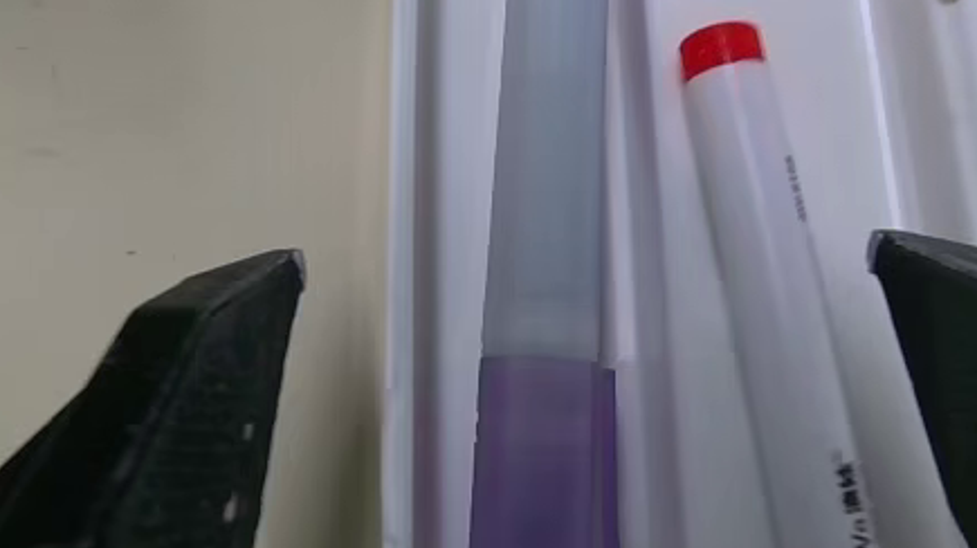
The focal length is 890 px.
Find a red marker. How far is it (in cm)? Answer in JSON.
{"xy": [778, 376], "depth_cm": 13.4}
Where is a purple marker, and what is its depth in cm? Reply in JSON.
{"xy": [555, 239], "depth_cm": 12.4}
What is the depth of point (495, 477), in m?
0.112
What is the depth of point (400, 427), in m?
0.130
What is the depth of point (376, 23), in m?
0.147
